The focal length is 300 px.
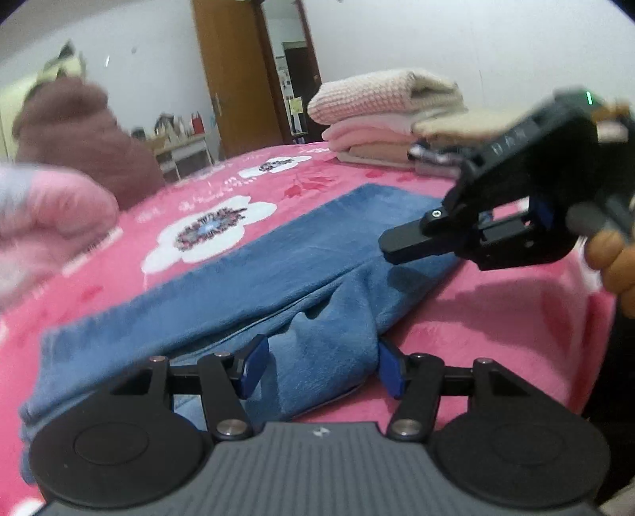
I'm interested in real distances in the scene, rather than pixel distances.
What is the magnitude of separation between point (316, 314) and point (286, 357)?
0.048 meters

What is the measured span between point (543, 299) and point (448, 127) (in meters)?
0.349

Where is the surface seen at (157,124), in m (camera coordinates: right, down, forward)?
(-1.355, -1.225, 1.970)

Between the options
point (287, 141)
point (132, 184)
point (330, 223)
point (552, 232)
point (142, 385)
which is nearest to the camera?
point (142, 385)

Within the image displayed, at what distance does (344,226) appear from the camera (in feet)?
1.035

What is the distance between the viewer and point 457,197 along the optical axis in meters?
0.135

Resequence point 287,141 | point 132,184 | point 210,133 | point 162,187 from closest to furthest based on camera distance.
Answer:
point 132,184, point 162,187, point 210,133, point 287,141

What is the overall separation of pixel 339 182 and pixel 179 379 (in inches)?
20.41

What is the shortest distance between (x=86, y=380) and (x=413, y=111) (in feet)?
1.948

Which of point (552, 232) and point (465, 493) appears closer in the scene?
point (465, 493)

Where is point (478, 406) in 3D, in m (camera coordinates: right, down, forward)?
(0.041, 0.035, 0.062)

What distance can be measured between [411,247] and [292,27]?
454.1 centimetres

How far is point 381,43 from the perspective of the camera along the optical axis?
1330mm

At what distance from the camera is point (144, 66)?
1.705 metres

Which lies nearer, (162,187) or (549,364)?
(549,364)

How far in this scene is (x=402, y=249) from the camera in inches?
6.29

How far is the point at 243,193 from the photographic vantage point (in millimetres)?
613

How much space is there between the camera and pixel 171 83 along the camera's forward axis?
1888mm

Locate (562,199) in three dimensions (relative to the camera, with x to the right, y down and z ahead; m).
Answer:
(0.132, -0.039, 0.117)

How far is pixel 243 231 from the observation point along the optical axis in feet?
1.385

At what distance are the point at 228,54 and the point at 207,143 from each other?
83.2cm

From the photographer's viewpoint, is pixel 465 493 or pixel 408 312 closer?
pixel 465 493

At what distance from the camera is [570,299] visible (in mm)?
164
